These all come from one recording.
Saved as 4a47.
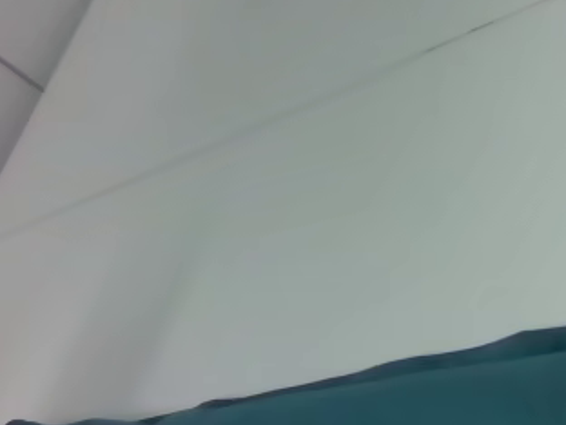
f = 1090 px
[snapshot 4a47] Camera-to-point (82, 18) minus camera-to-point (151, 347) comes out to 526 mm.
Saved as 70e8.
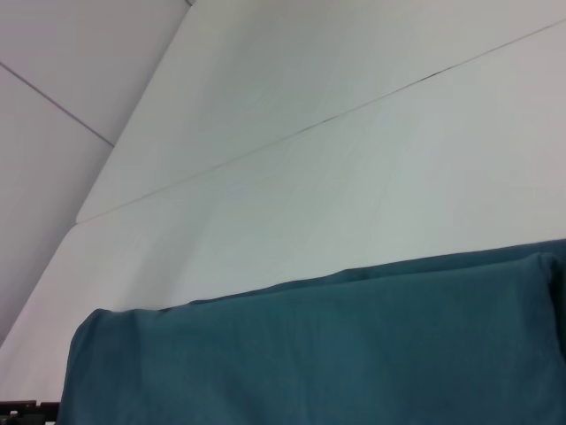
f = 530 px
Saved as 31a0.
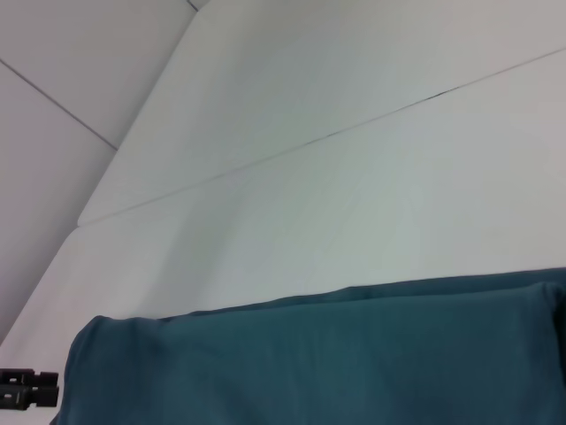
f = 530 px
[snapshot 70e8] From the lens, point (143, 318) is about 533 mm away.
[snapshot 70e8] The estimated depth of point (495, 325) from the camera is 261 mm.
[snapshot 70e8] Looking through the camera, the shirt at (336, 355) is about 325 mm away.
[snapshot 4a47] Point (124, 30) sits 974 mm from the camera.
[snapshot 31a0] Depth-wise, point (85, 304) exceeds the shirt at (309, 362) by 355 mm.
